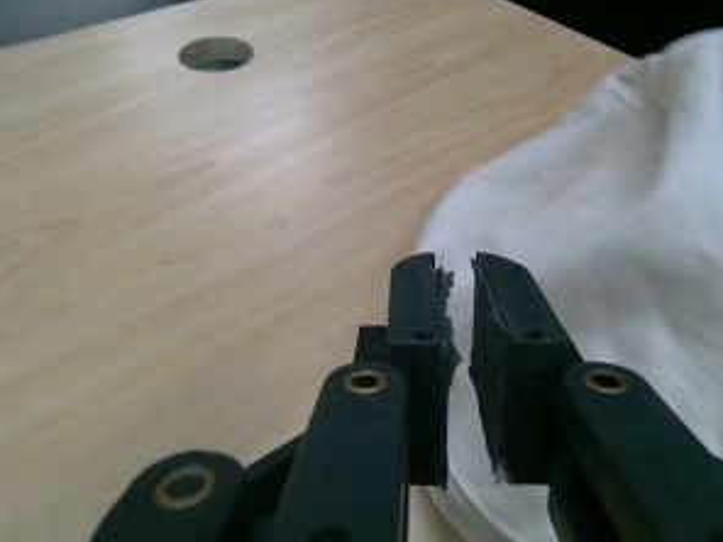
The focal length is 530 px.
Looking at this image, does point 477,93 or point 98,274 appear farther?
point 477,93

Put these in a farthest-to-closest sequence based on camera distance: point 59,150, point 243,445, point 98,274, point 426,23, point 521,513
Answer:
1. point 426,23
2. point 59,150
3. point 98,274
4. point 243,445
5. point 521,513

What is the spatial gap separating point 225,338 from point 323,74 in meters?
0.211

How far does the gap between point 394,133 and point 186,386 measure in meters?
0.187

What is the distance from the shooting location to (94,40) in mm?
376

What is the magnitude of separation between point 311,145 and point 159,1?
1.684 m

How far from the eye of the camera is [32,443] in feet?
0.617

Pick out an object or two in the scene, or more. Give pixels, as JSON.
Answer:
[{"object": "hat", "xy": [677, 220]}]

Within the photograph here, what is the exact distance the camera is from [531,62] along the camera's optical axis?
0.377 metres

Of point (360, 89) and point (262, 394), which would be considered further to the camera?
point (360, 89)

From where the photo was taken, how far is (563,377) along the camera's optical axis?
71 mm

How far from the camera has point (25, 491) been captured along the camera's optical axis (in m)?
0.177

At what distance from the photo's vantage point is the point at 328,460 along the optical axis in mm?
59

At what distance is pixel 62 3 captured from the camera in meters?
1.643

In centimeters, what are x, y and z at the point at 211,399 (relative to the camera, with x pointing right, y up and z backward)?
(-5.5, -4.7, -19.9)

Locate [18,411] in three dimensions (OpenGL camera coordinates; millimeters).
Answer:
(-120, -50, -196)

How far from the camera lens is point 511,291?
0.292ft

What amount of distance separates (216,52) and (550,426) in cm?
36.4
